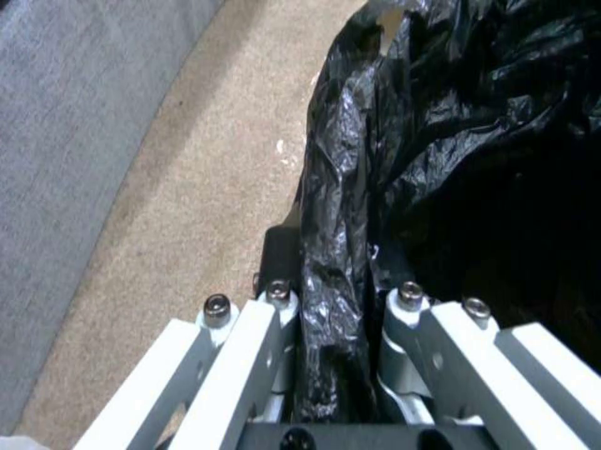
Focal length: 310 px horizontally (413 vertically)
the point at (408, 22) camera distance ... 118 mm
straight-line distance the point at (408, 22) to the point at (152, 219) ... 333 mm
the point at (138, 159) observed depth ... 382 mm
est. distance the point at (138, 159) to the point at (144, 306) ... 141 mm
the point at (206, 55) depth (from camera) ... 433 mm
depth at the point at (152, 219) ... 363 mm
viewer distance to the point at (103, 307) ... 333 mm
